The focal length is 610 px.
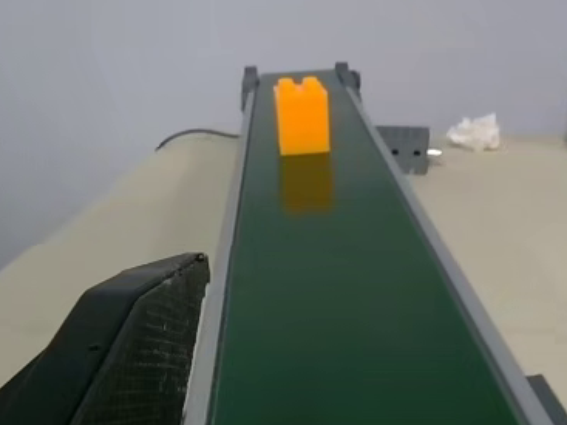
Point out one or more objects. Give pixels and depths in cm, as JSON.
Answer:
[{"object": "block", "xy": [303, 115], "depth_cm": 33.6}]

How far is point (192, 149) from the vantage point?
2.151 ft

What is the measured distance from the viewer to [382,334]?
173 mm

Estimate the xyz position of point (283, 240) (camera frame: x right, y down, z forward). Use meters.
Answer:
(0.001, 0.011, 0.237)

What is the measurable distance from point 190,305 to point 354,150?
0.245 m

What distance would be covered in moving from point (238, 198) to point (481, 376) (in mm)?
153

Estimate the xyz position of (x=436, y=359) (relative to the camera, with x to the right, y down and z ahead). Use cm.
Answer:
(4.1, 4.0, 16.1)

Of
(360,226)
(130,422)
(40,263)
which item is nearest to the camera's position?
(130,422)

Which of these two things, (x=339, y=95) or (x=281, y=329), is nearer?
(x=281, y=329)

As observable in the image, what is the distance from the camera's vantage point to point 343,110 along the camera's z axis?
0.442 meters

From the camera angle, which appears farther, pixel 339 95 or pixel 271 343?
pixel 339 95

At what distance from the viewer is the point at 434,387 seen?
0.494 ft

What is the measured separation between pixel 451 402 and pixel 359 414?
23 millimetres

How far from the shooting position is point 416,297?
19.1 cm

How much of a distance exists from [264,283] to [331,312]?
0.029 m

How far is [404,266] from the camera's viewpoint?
0.210 m

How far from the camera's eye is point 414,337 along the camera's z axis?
0.170 m

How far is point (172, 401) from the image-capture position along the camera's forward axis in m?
0.087
